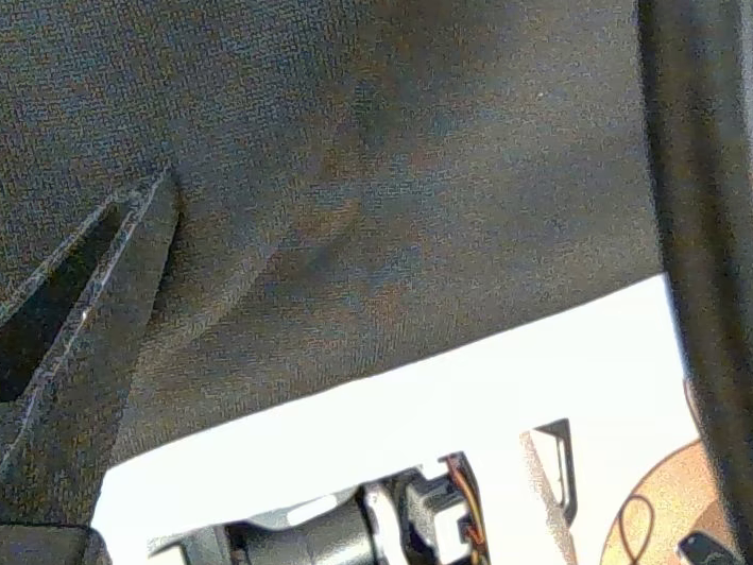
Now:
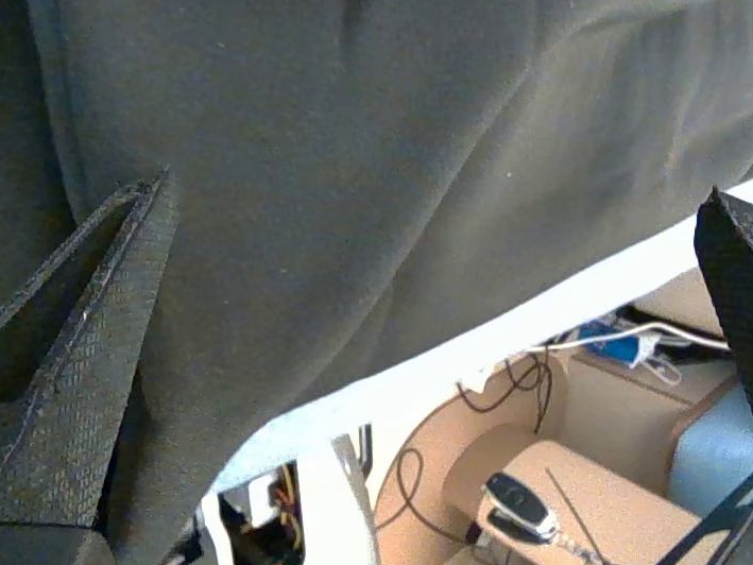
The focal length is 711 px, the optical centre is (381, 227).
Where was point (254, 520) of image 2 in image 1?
[443, 556]
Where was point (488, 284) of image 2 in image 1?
[538, 253]
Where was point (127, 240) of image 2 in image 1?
on the gripper
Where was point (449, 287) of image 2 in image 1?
[465, 253]
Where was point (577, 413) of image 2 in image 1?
out of view
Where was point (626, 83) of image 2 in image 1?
out of view
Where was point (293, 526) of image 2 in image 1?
out of view
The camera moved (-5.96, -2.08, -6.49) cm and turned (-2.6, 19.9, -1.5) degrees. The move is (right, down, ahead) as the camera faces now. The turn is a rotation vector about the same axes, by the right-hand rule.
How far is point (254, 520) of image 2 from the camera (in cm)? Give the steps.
In image 1: (443, 556)
Lens distortion: small
Corrected for the turn = (443, 556) rotated by (2.6, -19.9, 1.5) degrees = (184, 526)
Shift in x = 184 - 254 = -70 px
Pixels from centre = 184 - 381 = -197 px
Depth = (focal length * move right - pixels from centre * move ahead) / shift = (711 * (-5.96) - (-197) * (-6.49)) / (-70) = (-4237.56 - 1278.53) / (-70) = -5516.09 / (-70) = 78.8 cm
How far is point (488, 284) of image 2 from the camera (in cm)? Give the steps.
In image 1: (538, 253)
Lens distortion: small
Corrected for the turn = (538, 253) rotated by (2.6, -19.9, 1.5) degrees = (288, 221)
Shift in x = 288 - 488 = -200 px
Pixels from centre = 288 - 381 = -93 px
Depth = (focal length * move right - pixels from centre * move ahead) / shift = (711 * (-5.96) - (-93) * (-6.49)) / (-200) = (-4237.56 - 603.57) / (-200) = -4841.13 / (-200) = 24.2 cm
